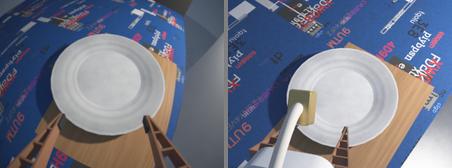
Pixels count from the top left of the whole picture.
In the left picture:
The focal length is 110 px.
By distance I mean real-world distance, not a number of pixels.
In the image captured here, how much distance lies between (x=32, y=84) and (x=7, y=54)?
18.7 centimetres

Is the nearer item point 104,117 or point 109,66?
point 104,117

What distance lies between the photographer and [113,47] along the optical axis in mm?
251

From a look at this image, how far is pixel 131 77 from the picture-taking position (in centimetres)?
22.2

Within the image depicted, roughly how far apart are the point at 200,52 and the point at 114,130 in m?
2.515

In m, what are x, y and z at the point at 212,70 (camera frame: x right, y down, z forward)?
(0.653, -0.087, 0.487)

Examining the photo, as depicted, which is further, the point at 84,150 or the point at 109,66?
the point at 109,66

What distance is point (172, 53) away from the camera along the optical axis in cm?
28.8

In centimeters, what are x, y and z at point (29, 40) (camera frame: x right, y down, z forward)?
(-25.9, -13.7, 25.1)

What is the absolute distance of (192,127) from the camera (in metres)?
0.473

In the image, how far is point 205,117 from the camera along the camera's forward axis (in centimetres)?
40.3

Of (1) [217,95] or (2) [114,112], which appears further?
(1) [217,95]

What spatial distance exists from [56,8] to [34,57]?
0.309 metres

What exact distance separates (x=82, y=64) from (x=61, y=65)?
4.4cm

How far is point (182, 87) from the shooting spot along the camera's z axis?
234 mm

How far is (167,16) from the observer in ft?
1.430

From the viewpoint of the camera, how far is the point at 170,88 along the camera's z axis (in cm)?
22.6
